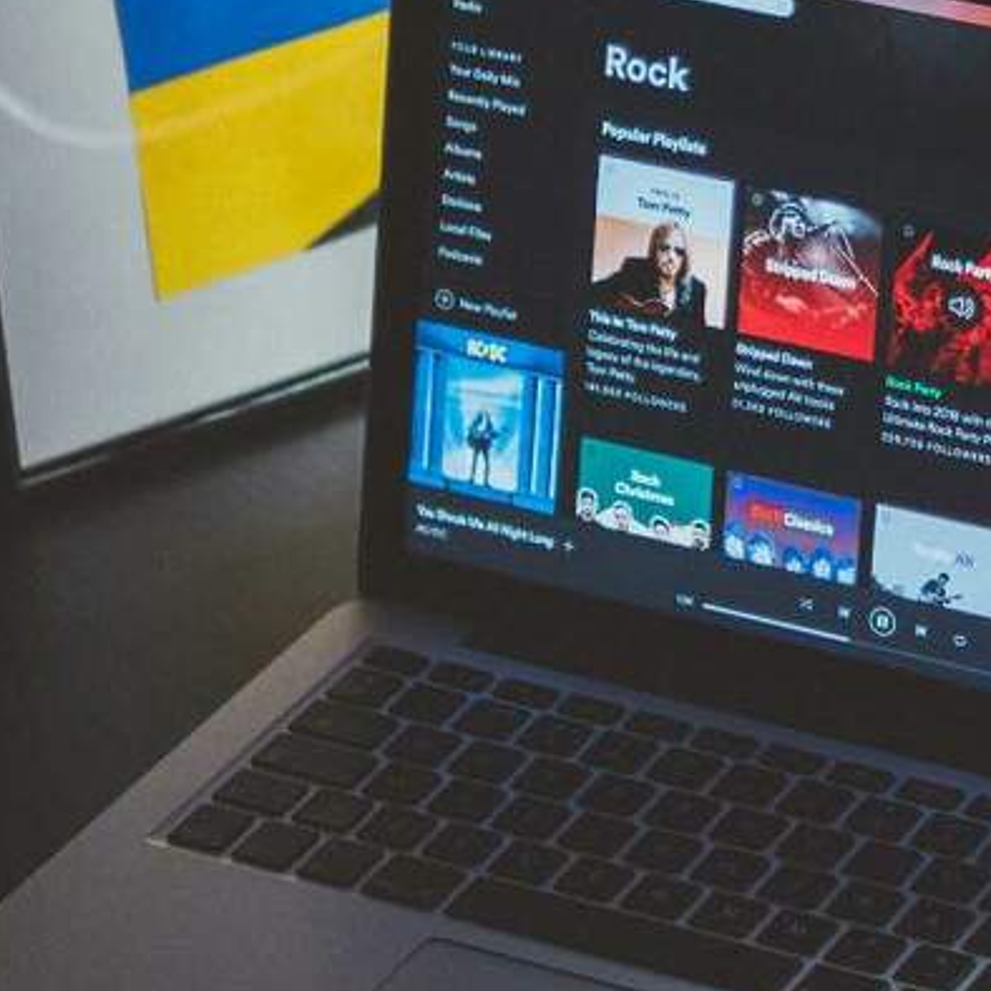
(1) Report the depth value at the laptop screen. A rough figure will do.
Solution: 4 feet
